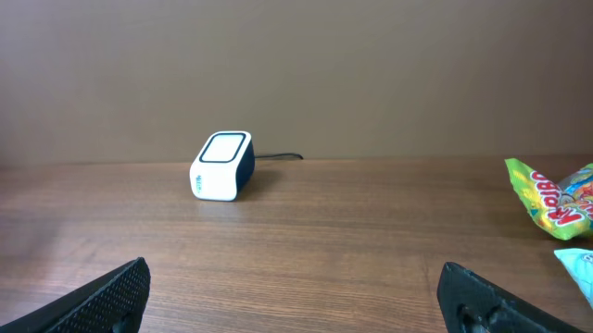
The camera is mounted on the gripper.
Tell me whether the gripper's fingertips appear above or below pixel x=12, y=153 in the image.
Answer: Below.
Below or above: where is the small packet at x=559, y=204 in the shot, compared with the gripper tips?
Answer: Above.
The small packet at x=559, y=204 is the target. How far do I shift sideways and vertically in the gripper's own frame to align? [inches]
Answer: Right by 12.4 in and down by 4.7 in.
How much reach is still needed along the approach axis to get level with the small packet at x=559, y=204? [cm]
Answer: 23.4 cm.
